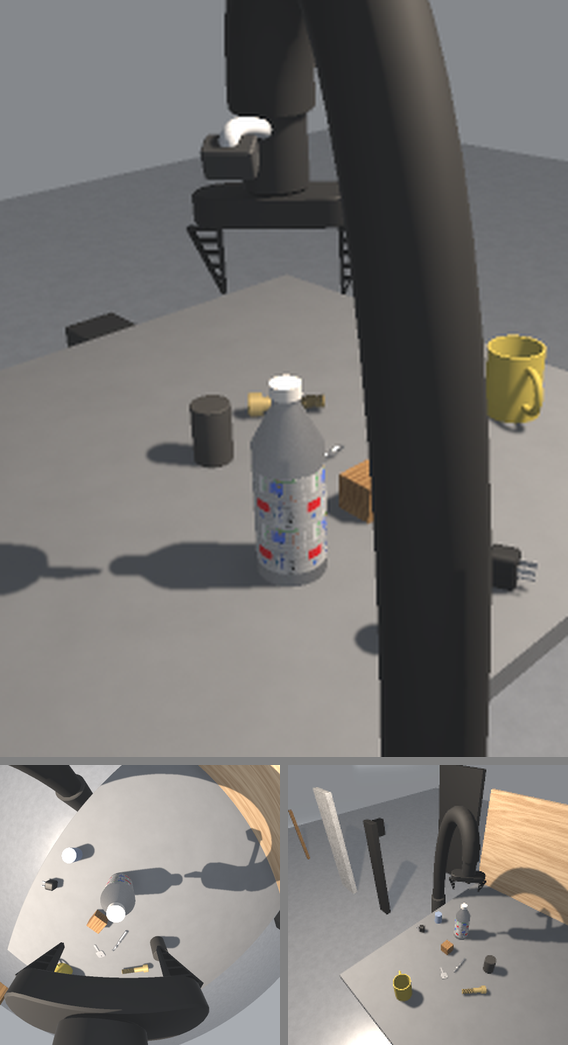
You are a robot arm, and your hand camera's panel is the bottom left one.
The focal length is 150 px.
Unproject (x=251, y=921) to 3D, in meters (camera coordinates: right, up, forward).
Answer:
(0.485, -0.070, 0.521)

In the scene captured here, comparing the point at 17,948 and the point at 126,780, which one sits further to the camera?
the point at 17,948

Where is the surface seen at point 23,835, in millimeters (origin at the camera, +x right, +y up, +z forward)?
(-1045, 646, 963)

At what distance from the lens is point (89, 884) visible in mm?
410

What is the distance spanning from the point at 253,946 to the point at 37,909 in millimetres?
2471

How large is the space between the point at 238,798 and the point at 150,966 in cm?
66.8

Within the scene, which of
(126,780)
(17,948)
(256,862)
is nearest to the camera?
(126,780)

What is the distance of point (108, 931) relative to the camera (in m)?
0.471

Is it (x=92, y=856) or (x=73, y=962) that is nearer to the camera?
(x=92, y=856)

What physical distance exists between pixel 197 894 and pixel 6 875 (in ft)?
5.505

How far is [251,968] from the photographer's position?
189.8 centimetres

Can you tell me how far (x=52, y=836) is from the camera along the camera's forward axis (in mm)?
1017

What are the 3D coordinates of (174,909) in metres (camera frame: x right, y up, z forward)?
(0.109, -0.013, 0.463)

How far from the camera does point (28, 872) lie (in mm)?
1095

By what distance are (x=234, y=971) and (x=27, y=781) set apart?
349.7 centimetres

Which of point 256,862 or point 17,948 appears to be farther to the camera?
point 17,948

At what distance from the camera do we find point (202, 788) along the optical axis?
1.088ft

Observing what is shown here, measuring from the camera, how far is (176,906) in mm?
460

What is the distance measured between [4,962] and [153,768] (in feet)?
8.828

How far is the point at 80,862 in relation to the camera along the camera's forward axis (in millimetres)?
385

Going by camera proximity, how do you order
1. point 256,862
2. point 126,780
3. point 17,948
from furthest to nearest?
point 17,948, point 256,862, point 126,780

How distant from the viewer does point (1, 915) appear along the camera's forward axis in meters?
1.208

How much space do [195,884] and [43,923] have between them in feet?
1.718
